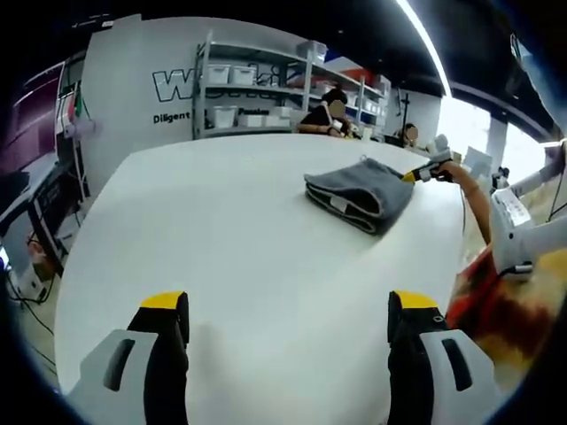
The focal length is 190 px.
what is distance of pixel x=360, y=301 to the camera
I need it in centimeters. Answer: 15.8 centimeters
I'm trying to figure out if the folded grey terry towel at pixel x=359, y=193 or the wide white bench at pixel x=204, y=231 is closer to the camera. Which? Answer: the wide white bench
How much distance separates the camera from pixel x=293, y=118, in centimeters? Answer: 187.1 centimeters
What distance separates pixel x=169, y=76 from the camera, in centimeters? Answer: 163.4 centimeters
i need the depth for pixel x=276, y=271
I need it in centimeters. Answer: 18.9 centimeters
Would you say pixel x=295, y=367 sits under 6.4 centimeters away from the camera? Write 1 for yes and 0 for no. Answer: 0
